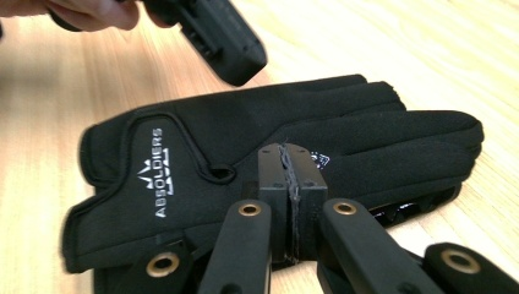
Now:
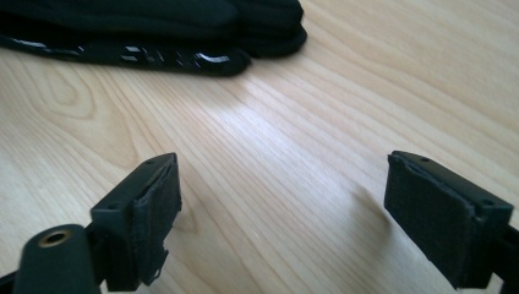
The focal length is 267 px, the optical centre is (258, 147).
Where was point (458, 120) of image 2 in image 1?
out of view
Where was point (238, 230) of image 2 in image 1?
out of view
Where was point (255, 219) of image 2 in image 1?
out of view
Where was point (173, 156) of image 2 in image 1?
on the gripper
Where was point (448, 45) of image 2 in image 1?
out of view
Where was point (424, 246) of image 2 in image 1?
on the gripper
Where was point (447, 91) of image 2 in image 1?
out of view
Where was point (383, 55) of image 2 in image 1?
out of view
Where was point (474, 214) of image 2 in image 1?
on the gripper
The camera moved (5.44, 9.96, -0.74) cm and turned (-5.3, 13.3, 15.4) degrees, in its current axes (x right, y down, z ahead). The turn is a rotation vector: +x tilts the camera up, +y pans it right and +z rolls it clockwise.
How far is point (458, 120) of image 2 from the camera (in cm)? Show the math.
In image 1: out of view, so can't triangulate
Depth ≈ 12.8 cm
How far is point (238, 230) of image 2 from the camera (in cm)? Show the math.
In image 1: out of view, so can't triangulate
Depth ≈ 10.2 cm
